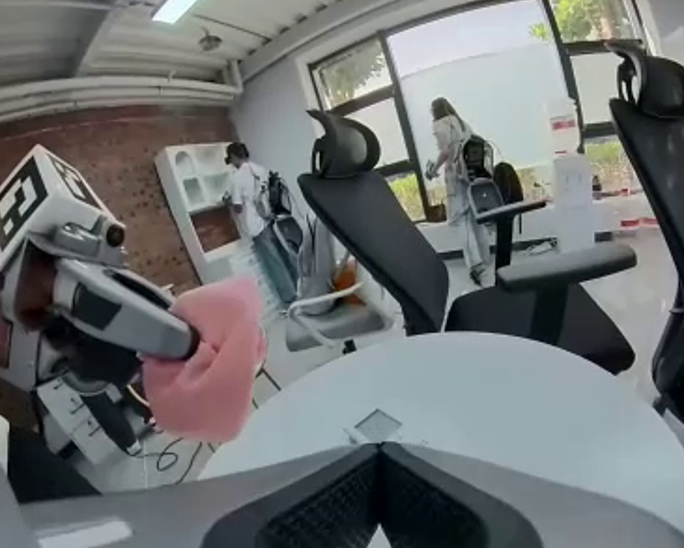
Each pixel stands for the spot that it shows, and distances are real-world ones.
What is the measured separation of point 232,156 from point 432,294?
2499 millimetres

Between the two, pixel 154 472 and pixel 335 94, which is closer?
pixel 154 472

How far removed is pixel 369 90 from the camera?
3.011m

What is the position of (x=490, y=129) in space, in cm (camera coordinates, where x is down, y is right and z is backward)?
(-152.6, 146.7, -251.6)

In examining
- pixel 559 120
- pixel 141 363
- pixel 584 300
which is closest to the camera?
pixel 141 363

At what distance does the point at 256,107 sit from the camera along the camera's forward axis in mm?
3358

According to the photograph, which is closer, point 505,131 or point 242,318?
point 242,318

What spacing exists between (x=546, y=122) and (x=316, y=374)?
8.676ft

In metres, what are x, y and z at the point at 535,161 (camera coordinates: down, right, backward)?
(-1.200, 1.908, -2.384)

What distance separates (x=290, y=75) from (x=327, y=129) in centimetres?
317.9

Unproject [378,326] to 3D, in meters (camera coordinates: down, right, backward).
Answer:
(0.213, 0.147, -1.127)

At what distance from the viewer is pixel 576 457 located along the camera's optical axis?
15.1 centimetres

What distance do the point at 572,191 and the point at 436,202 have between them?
4.827 ft

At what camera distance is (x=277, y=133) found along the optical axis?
335.8 centimetres

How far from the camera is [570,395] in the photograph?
0.206 m

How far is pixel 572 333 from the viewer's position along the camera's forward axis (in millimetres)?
533

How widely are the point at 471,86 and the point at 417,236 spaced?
2.629 meters

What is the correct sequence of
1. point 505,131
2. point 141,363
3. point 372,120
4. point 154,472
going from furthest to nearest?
point 372,120, point 505,131, point 154,472, point 141,363

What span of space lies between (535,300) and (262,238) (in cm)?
250.7

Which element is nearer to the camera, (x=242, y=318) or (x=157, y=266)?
(x=242, y=318)

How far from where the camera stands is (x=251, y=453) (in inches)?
11.52

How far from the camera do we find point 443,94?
8.611 feet

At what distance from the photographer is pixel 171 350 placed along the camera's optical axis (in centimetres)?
16.2
